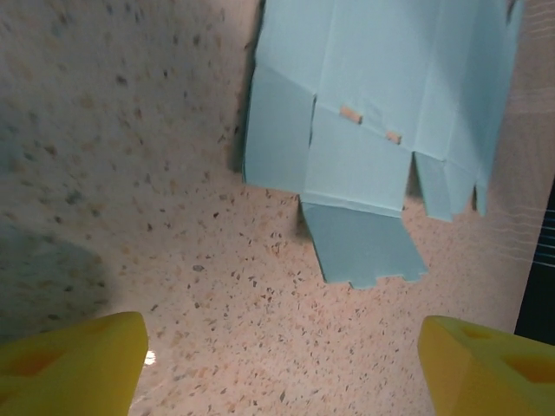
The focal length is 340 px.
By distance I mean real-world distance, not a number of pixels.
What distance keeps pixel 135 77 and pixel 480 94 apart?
30.5 cm

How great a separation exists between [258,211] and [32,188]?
76mm

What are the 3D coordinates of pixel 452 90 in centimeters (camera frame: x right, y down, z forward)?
(13.2, -8.8, 25.3)

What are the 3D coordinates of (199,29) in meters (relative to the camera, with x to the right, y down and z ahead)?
(-0.025, -0.057, 0.108)

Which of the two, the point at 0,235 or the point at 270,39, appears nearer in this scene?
the point at 0,235

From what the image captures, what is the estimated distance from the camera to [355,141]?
17.7cm

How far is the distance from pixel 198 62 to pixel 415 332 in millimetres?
260

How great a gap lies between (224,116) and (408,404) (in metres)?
0.287

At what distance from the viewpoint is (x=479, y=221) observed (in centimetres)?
34.8

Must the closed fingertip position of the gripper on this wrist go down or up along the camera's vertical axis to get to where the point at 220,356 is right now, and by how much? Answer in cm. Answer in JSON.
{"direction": "down", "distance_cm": 2.5}

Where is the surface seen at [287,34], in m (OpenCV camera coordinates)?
(0.004, -0.069, 0.134)

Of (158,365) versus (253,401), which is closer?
(158,365)

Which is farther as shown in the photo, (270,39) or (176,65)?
(270,39)

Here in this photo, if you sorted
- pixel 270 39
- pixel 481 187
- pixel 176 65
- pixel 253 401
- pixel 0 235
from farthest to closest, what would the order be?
pixel 481 187 → pixel 253 401 → pixel 270 39 → pixel 176 65 → pixel 0 235

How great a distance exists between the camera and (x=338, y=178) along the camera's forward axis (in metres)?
0.170

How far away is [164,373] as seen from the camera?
0.384ft

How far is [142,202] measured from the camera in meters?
0.103

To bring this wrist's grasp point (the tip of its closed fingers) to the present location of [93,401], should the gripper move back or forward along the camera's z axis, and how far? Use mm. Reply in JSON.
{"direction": "back", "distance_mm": 24}

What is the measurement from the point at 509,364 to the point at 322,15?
14.2 centimetres

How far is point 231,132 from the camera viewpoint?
122 millimetres

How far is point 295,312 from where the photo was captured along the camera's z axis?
16.2cm

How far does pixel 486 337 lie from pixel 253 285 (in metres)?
0.087

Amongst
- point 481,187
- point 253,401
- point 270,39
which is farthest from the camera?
point 481,187

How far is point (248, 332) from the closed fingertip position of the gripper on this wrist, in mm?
54

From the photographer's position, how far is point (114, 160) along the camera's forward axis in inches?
3.78

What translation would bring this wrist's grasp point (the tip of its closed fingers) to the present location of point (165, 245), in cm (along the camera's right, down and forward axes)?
(-3.8, -2.2, 1.8)

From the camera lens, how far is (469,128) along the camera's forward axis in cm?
28.9
